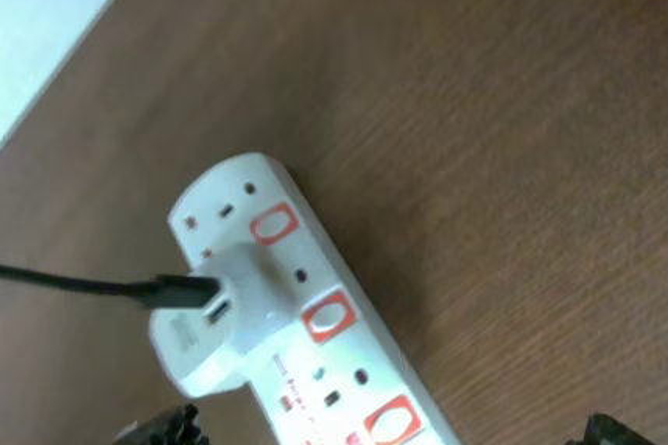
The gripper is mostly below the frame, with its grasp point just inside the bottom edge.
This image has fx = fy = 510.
Estimate how much forward motion is left before the fingertips come level with the socket located at (321, 380). [inches] 4.3
how far left-right is the socket located at (321, 380) relative to the hand
[inches] left 1.3
